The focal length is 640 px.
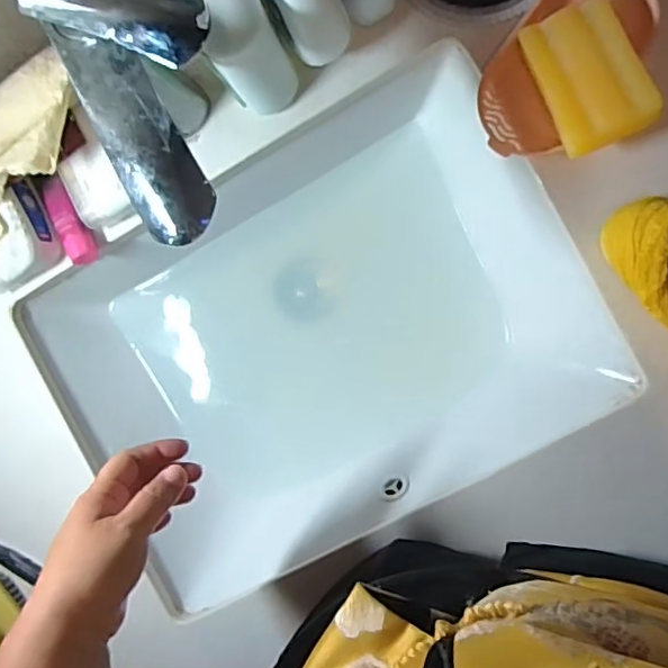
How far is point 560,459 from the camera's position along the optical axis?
0.518m

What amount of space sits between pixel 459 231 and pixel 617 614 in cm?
38.0

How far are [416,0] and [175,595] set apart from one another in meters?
0.541

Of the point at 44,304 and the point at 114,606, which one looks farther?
the point at 44,304

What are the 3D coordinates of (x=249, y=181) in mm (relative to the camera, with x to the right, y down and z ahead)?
(-86, -153, 656)

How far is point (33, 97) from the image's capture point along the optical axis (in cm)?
48.6

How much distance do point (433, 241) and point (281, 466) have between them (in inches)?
10.77

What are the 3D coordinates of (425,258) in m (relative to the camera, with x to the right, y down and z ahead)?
(0.091, -0.075, 0.642)

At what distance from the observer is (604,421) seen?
0.512m

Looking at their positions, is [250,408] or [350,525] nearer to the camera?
[350,525]

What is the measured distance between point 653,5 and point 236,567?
0.581 m

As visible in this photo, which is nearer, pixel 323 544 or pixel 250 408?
pixel 323 544

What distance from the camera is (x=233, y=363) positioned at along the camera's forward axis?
0.676 meters

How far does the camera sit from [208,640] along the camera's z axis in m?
0.549

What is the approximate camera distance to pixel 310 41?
476mm

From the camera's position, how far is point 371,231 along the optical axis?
25.81 inches

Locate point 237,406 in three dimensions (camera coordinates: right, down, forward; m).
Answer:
(-0.102, 0.077, 0.671)

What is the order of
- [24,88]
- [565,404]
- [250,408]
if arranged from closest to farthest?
[24,88]
[565,404]
[250,408]

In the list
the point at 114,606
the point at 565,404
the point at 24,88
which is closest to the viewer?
the point at 114,606

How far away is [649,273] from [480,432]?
8.08 inches

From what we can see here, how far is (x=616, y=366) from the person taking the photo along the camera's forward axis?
526mm

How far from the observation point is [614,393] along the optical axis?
52.8cm

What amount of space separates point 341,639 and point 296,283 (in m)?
0.394
